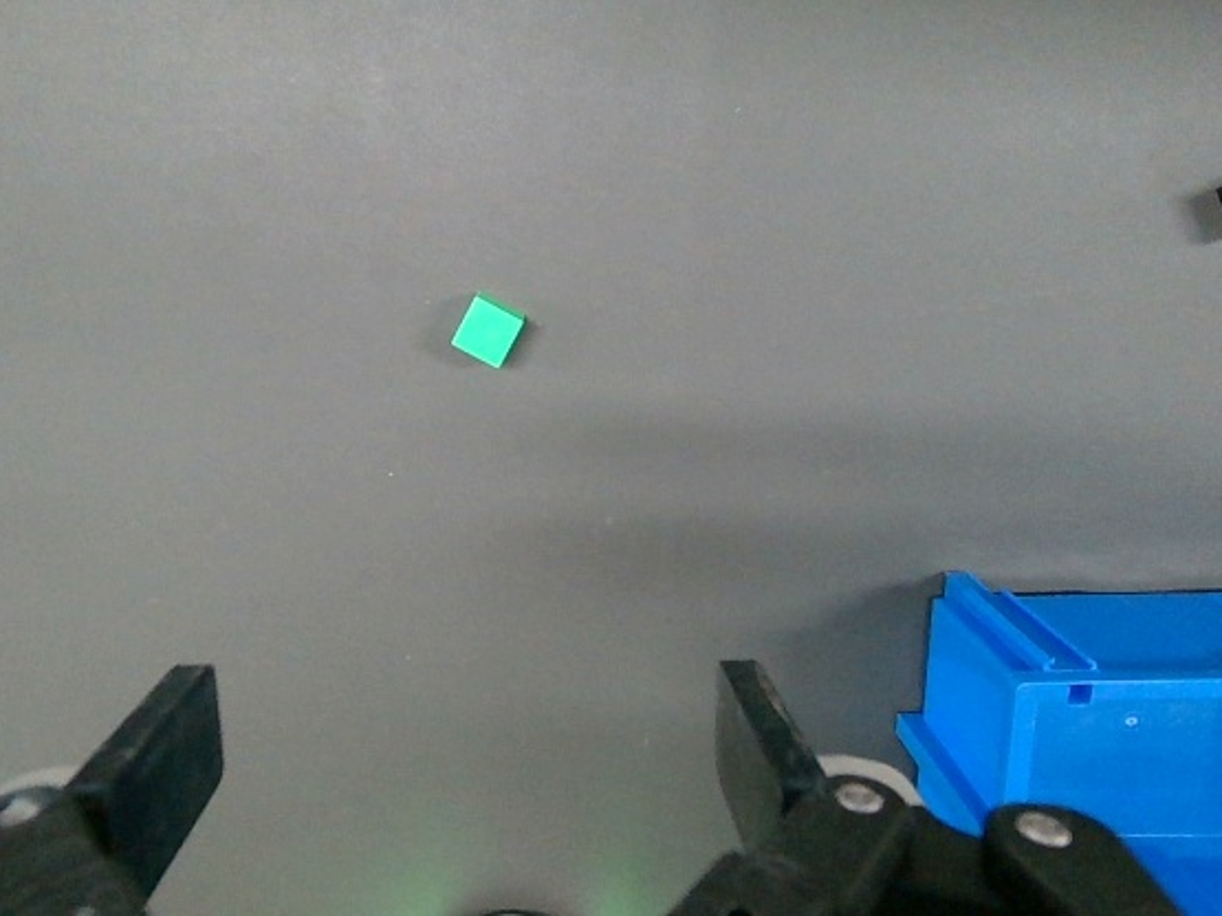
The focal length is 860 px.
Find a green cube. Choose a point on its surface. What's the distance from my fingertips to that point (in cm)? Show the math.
Where the fingertips would meet: pixel (470, 719), depth ≈ 16.4 cm
Green cube: pixel (489, 326), depth ≈ 56.7 cm
Ahead = object depth - fingertip depth = 56.7 - 16.4 = 40.3 cm
Right of the fingertips ≈ -1.2 cm
Down from the fingertips ≈ -10.9 cm
Distance = √(ahead² + right² + down²) = √(40.3² + (-1.2)² + (-10.9)²) = 41.8 cm
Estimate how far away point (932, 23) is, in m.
0.534
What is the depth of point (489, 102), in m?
0.550
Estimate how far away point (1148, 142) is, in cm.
54.7
